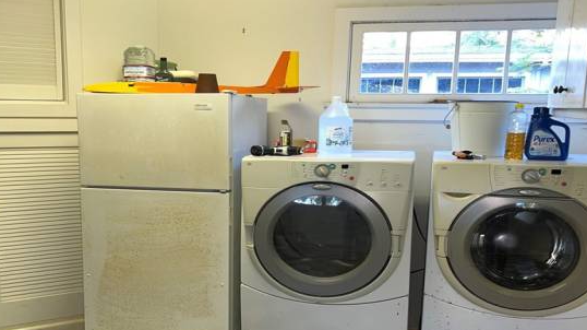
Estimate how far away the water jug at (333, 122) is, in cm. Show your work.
Edge pixels: (335, 96), (335, 155)
True span ≈ 24.8 cm
Span in the image = 155 - 96 = 59 px
Focal length ≈ 550 px
Distance = focal length × true span / span in the image = 550 × 24.8 / 59 = 231.2 cm
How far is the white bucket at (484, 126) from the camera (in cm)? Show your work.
Edge pixels: (445, 130), (507, 130)
True span ≈ 24.1 cm
Span in the image = 507 - 445 = 62 px
Distance = focal length × true span / span in the image = 550 × 24.1 / 62 = 213.8 cm
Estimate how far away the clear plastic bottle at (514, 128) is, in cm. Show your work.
Edge pixels: (520, 103), (512, 160)
True span ≈ 21.5 cm
Span in the image = √((520 - 512)² + (160 - 103)²) = 58 px
Distance = focal length × true span / span in the image = 550 × 21.5 / 58 = 203.9 cm
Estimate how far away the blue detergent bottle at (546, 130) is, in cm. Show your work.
Edge pixels: (545, 106), (545, 160)
True span ≈ 19.8 cm
Span in the image = 160 - 106 = 54 px
Distance = focal length × true span / span in the image = 550 × 19.8 / 54 = 201.7 cm
